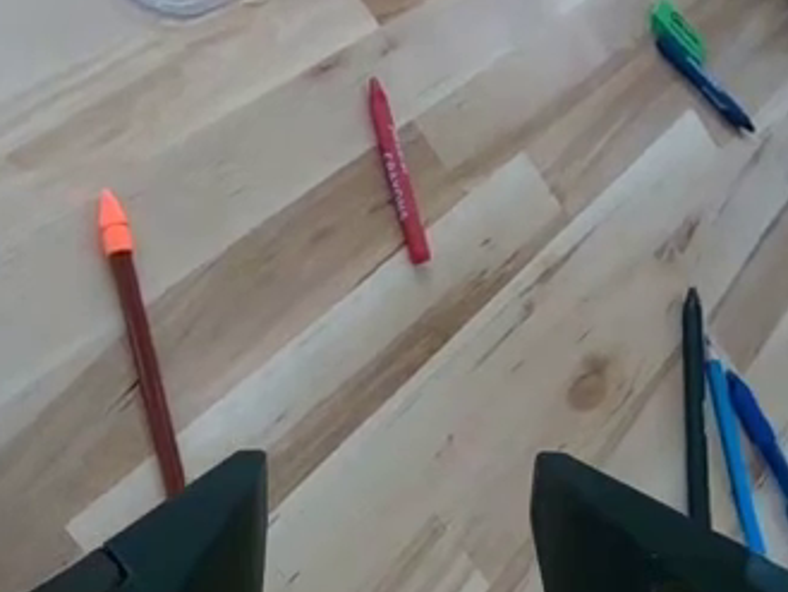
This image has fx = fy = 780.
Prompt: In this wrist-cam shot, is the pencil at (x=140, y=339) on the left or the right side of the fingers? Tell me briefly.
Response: My answer: left.

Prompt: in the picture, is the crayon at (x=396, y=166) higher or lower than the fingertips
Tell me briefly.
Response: The crayon at (x=396, y=166) is higher in the picture.

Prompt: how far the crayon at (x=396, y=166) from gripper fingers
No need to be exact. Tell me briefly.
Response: About 10 in from the crayon at (x=396, y=166).

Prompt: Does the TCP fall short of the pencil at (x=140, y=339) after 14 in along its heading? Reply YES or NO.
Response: NO.

